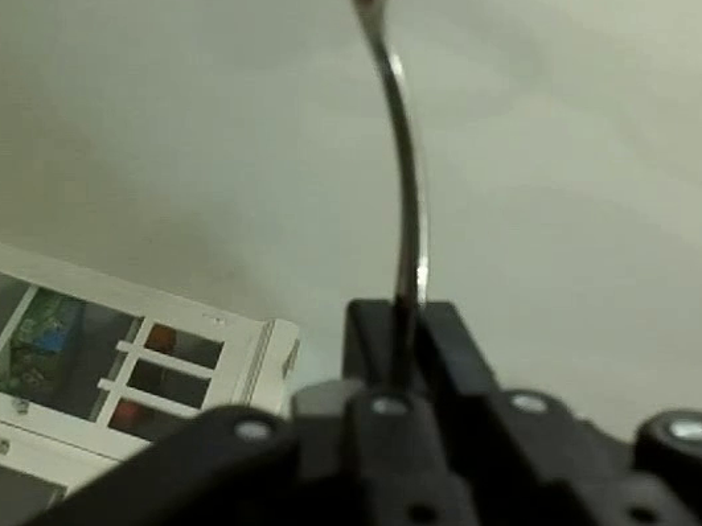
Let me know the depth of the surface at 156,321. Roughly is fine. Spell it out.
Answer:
Two hundred thirty-nine centimetres
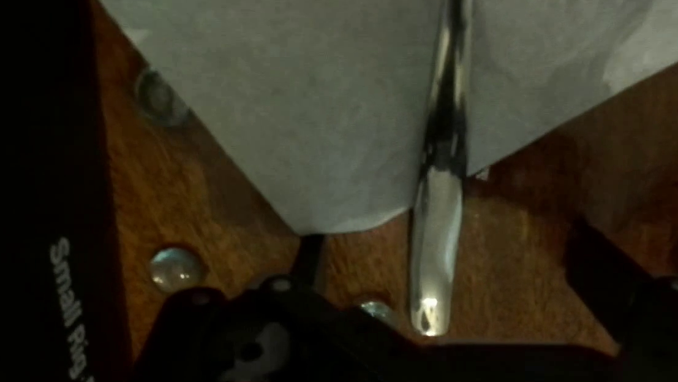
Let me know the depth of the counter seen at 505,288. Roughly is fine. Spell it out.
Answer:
Sixteen centimetres
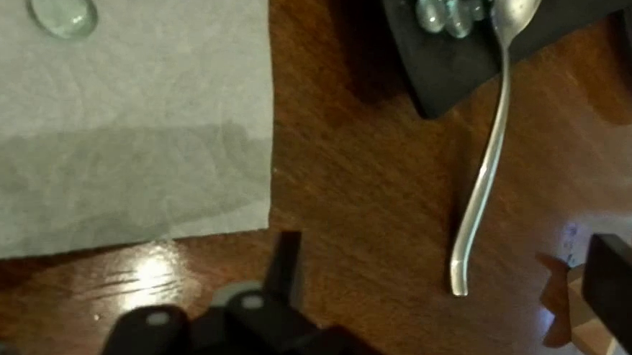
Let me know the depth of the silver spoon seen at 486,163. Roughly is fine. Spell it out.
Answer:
Twenty-nine centimetres
